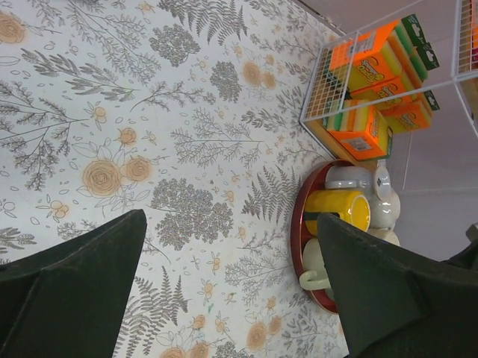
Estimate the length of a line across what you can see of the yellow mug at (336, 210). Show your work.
Actual size ≈ 11.9 cm
Opposite edges: (303, 214), (369, 208)
Apparent size = √((369 - 303)² + (214 - 208)²) = 66 px
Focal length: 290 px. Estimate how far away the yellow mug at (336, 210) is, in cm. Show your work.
Depth = focal length · actual size / apparent size = 290 · 11.9 / 66 = 52.3 cm
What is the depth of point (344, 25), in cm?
66.8
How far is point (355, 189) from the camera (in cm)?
54.1
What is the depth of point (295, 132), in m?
0.537
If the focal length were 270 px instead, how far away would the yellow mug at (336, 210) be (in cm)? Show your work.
Depth = focal length · actual size / apparent size = 270 · 11.9 / 66 = 48.7 cm
